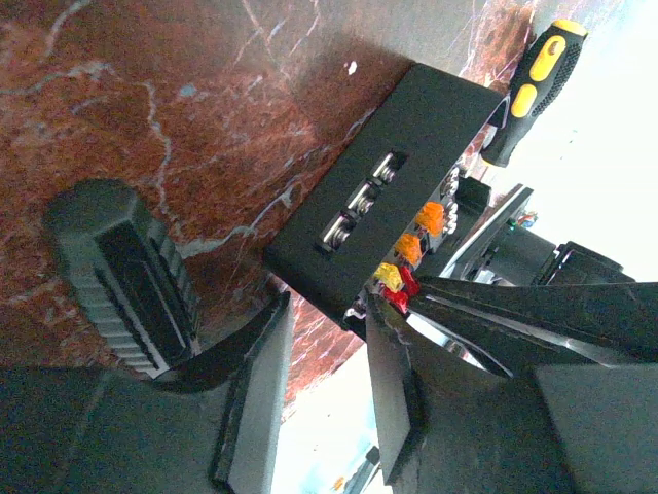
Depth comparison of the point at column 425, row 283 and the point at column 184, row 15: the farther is the point at column 425, row 283.
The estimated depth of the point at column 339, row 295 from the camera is 11.0 cm.
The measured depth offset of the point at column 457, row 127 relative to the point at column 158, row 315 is 4.1 cm.
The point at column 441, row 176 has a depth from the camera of 11.4 cm.
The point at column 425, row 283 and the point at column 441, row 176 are 4.9 cm apart.
